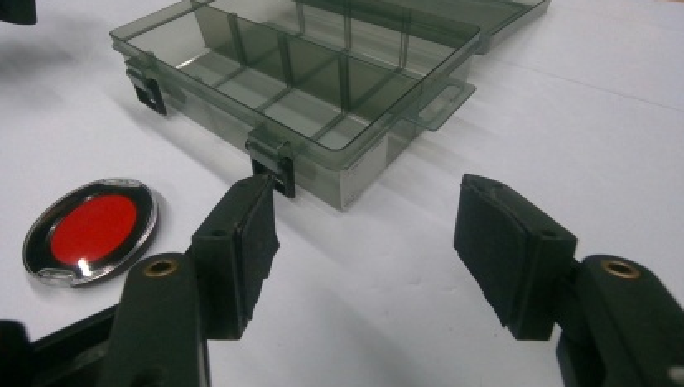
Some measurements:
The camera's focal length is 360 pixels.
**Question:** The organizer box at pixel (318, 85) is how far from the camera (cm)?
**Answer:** 22.5 centimetres.

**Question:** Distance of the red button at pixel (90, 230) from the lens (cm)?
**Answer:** 17.0 centimetres.

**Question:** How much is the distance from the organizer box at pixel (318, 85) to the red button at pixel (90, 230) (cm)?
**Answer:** 14.7 centimetres.

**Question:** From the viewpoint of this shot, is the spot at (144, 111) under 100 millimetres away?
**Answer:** No.

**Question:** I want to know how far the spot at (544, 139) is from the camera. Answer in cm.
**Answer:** 20.1 centimetres.

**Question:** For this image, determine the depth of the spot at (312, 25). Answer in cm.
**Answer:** 28.4 centimetres.

